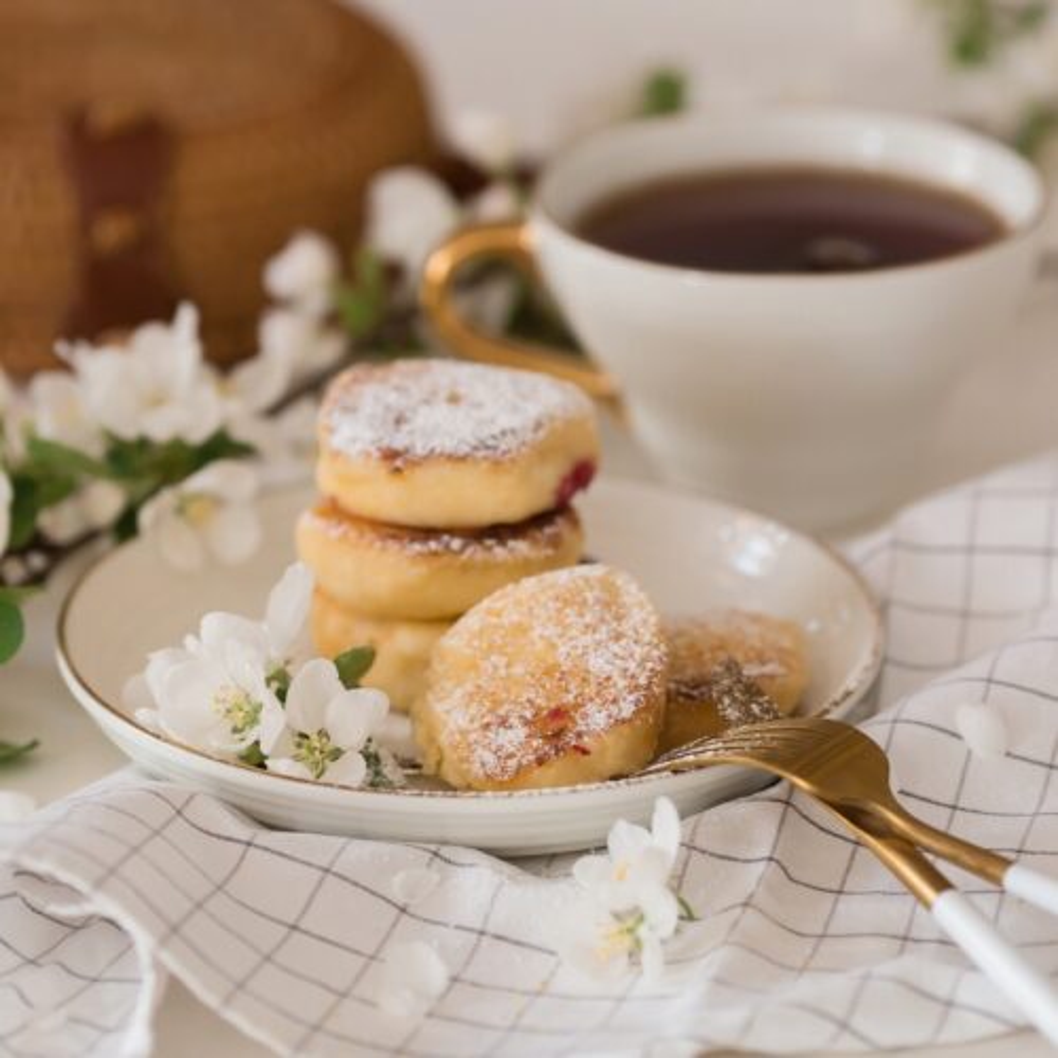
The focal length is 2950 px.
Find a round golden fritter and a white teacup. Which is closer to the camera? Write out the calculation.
Round golden fritter: at (428, 559), depth: about 56.2 cm
White teacup: at (767, 341), depth: about 65.2 cm
Comparison: 56.2 < 65.2
Closer: round golden fritter
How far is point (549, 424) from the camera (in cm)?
57.4
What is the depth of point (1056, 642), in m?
0.565
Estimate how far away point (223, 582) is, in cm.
62.5
